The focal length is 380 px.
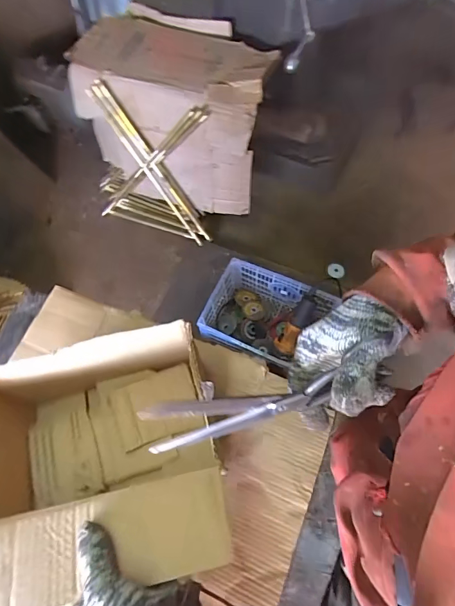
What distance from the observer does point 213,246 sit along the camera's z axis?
4.689 ft

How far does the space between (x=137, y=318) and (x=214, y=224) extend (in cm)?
95.2

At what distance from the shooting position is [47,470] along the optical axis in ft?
1.72

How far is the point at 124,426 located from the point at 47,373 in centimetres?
13.5

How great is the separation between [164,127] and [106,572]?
3.924 feet

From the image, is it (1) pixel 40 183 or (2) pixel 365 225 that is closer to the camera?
(1) pixel 40 183

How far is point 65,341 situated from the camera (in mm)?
618

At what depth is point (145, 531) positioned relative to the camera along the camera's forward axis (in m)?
0.37

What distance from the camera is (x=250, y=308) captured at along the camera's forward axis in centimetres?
135.9

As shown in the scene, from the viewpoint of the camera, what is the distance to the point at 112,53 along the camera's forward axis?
113.1 cm

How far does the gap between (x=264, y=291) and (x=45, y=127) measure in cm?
107.4

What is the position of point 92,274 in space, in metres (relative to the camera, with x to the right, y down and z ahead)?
(-0.486, -0.103, 1.374)

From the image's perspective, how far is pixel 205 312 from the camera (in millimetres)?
1231

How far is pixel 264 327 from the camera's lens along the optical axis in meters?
1.34

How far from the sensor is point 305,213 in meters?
1.63

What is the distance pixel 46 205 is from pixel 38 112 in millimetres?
353

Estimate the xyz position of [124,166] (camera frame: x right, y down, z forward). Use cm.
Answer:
(-37.1, -49.1, 138.0)

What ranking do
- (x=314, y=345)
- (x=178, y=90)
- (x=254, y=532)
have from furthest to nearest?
1. (x=178, y=90)
2. (x=254, y=532)
3. (x=314, y=345)

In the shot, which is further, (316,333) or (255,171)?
(255,171)

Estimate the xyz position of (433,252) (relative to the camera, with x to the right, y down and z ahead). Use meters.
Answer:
(0.184, -0.045, 0.348)

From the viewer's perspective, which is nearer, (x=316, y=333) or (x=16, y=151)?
(x=316, y=333)

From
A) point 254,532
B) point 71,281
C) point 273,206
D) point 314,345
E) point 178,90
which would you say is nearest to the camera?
point 314,345

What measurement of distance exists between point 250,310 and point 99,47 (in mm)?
938
